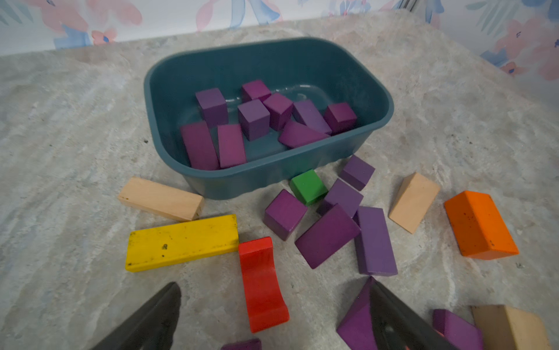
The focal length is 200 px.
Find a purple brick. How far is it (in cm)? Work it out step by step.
Location: (334, 230)
Endpoints: (303, 257), (349, 217)
Size in pixels = √((349 - 303)² + (257 - 217)²) = 61 px
Physical size ≈ 5.6 cm
Depth = focal length · physical size / size in pixels = 200 · 5.6 / 61 = 18.4 cm
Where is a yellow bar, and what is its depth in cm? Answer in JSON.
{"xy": [177, 243], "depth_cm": 16.5}
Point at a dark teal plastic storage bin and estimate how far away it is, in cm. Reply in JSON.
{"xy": [305, 67], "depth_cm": 28.6}
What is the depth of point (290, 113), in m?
0.256
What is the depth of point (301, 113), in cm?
26.0
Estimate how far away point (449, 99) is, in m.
0.340
